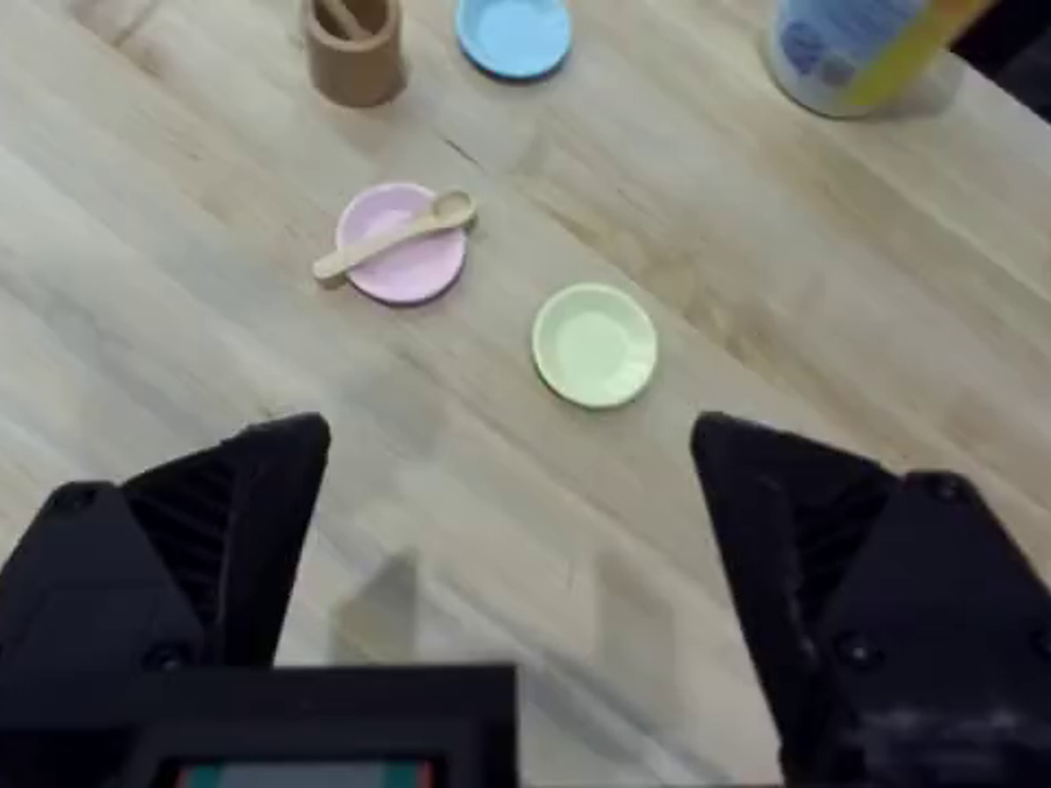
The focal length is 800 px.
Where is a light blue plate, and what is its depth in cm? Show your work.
Location: (513, 33)
Endpoints: (458, 41), (572, 41)
Apparent size = 572 - 458 = 114 px
Real size ≈ 7.7 cm
Depth = focal length × real size / apparent size = 800 × 7.7 / 114 = 54.0 cm
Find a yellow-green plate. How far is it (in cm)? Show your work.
Location: (594, 346)
Endpoints: (530, 345), (657, 345)
Apparent size = 657 - 530 = 127 px
Real size ≈ 8.1 cm
Depth = focal length × real size / apparent size = 800 × 8.1 / 127 = 51.0 cm
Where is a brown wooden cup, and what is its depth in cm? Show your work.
Location: (355, 51)
Endpoints: (307, 53), (401, 53)
Apparent size = 401 - 307 = 94 px
Real size ≈ 5.6 cm
Depth = focal length × real size / apparent size = 800 × 5.6 / 94 = 47.7 cm
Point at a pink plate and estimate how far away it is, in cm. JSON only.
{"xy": [423, 268], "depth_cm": 49.4}
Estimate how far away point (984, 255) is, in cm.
56.6
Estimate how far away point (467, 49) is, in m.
0.530
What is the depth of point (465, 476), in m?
0.475
